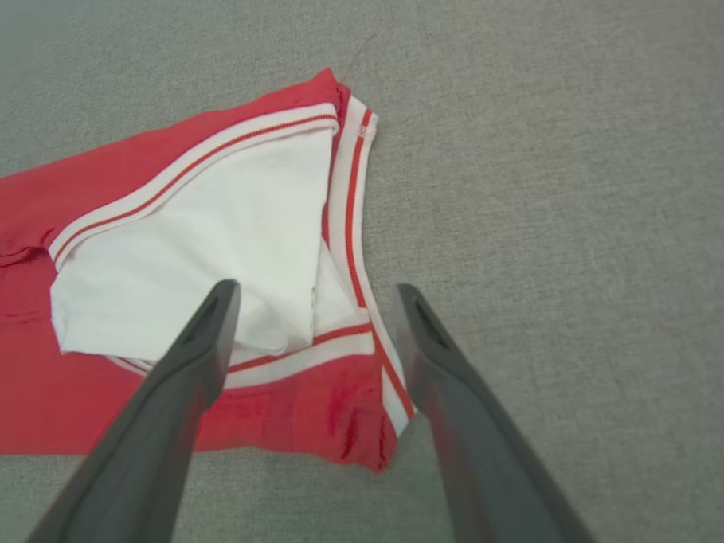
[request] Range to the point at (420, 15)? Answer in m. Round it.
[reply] About 0.22 m.
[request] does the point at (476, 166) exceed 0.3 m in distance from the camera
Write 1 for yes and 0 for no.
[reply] 0
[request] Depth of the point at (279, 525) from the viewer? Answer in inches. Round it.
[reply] About 6 in.
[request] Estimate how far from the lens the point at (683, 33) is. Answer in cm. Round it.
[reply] About 20 cm.
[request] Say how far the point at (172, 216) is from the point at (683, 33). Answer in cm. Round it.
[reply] About 27 cm.
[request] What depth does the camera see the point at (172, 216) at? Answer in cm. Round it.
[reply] About 17 cm.
